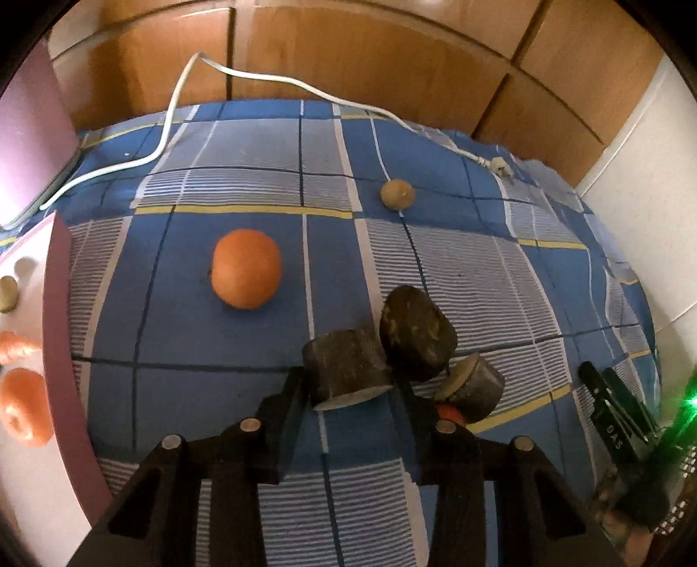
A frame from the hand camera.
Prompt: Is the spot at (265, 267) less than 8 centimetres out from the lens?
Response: nope

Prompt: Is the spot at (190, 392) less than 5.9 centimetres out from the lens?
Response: nope

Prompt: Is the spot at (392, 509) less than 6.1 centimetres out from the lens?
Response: nope

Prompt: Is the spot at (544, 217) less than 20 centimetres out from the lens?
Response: nope

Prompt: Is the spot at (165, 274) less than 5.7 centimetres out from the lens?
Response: nope

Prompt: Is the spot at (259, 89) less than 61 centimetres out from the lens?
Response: yep

